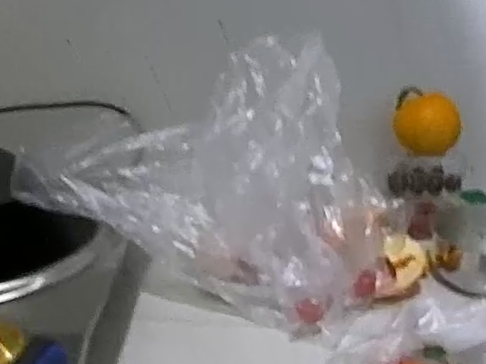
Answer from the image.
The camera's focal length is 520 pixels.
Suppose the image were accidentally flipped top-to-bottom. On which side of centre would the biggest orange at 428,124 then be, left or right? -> right
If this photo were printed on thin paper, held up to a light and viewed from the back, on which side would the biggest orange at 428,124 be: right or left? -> left
